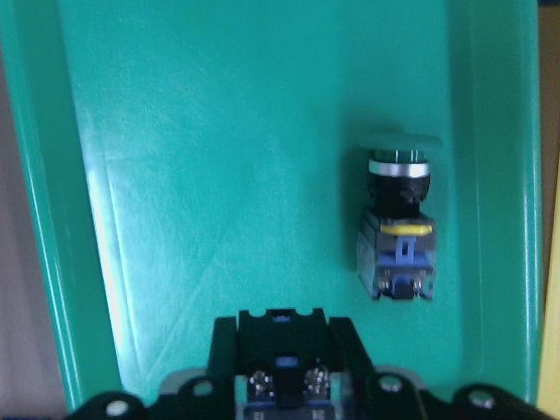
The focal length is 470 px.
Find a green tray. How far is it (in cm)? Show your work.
Position in the image: (199, 82)
Edge pixels: (25, 172), (538, 163)
Apparent size = √((538 − 25)² + (172 − 163)²) = 513 px
Actual size ≈ 24.7 cm
Depth = focal length × actual size / apparent size = 470 × 24.7 / 513 = 22.6 cm
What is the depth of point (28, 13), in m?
0.230
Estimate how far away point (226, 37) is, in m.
0.244
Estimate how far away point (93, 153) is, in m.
0.255
